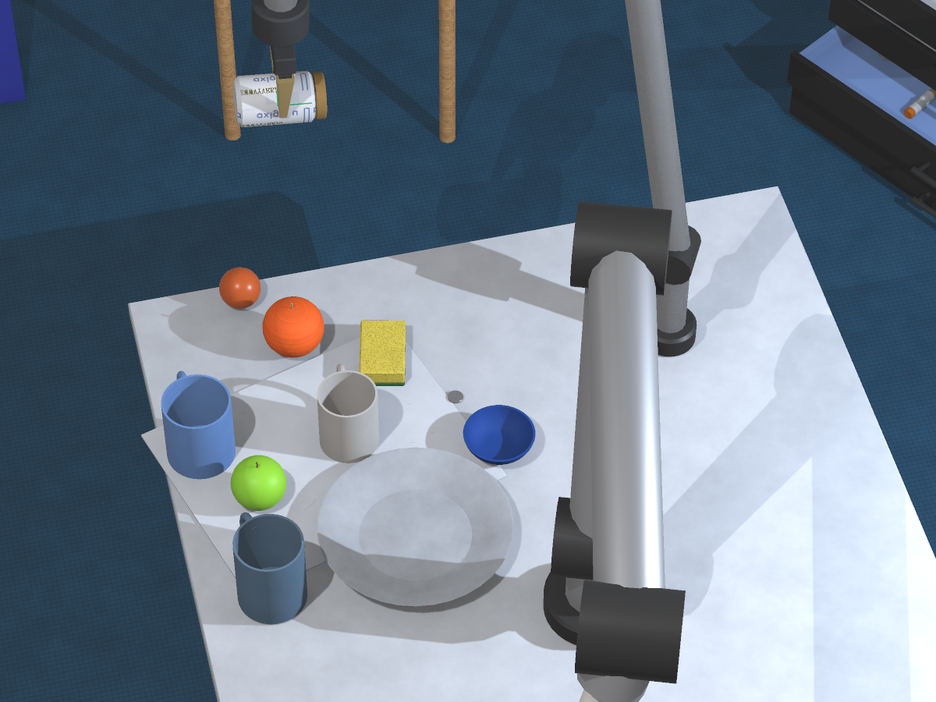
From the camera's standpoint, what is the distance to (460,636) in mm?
3766

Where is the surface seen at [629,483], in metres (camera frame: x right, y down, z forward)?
(0.172, 0.142, 3.220)

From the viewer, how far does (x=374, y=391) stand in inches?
153.44

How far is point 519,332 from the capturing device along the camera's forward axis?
13.400ft

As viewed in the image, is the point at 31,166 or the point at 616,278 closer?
the point at 616,278

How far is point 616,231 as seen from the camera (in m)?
3.395

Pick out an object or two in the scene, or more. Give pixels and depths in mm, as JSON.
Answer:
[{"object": "bowl", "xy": [499, 434], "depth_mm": 3963}, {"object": "plate", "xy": [415, 526], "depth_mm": 3866}]

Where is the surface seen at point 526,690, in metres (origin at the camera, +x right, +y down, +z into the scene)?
(0.072, 0.419, 3.714)

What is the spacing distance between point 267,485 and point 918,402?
4.887ft

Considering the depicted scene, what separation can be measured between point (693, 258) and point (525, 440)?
0.324 metres

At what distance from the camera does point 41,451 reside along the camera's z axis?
487.5 cm

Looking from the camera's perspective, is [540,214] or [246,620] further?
[540,214]

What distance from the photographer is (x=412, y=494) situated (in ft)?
12.791

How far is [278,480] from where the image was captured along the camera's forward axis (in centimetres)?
385.0

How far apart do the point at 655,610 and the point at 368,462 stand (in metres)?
0.861

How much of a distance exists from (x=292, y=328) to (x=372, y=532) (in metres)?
0.315

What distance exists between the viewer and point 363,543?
3849 mm

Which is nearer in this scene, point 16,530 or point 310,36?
point 16,530
